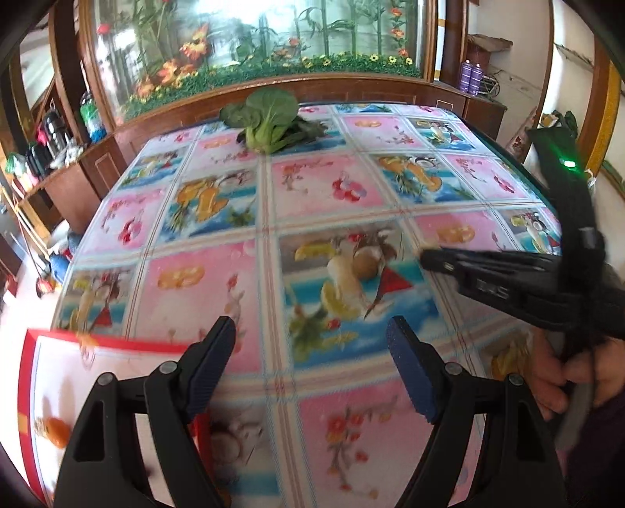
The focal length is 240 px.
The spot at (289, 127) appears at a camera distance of 33 cm.
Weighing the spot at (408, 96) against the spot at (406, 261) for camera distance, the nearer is the spot at (406, 261).
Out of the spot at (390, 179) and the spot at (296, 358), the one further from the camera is the spot at (390, 179).
